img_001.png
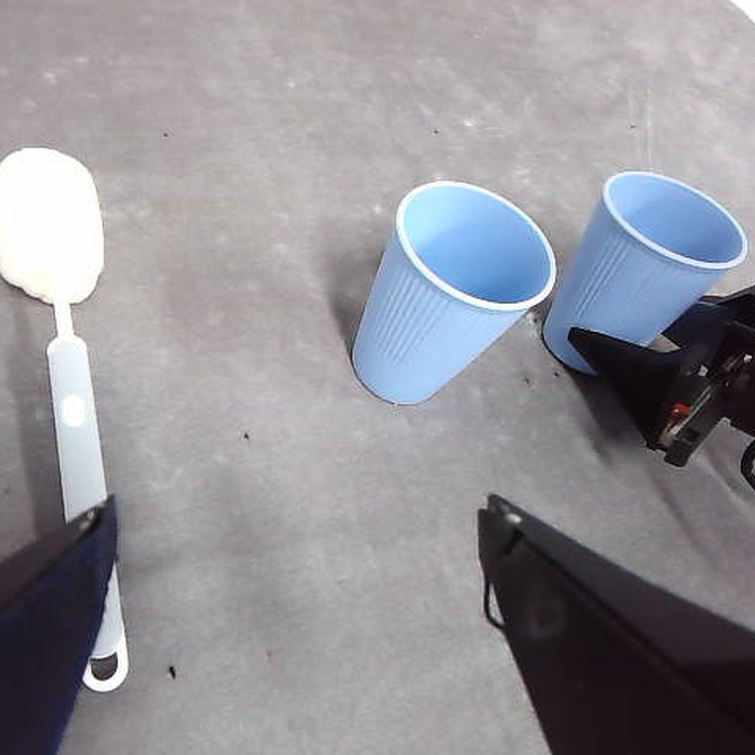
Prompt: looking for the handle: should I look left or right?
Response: left

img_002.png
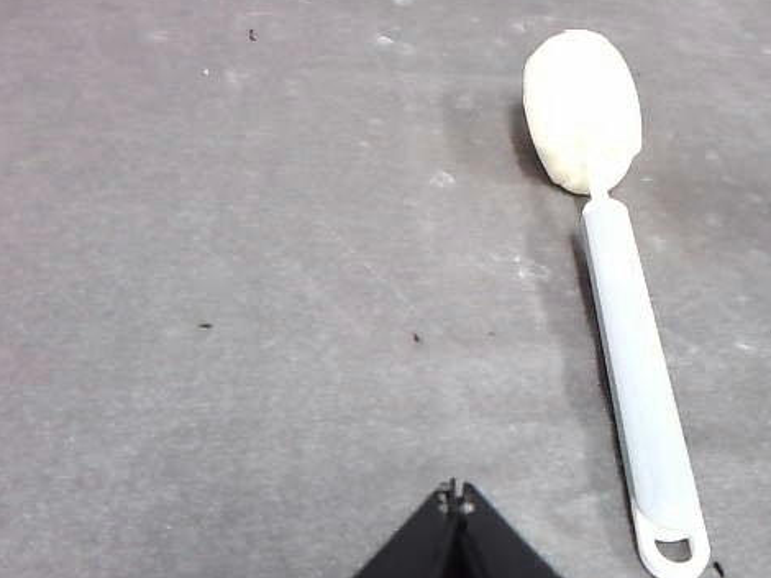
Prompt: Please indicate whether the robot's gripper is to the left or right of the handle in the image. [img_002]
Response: left

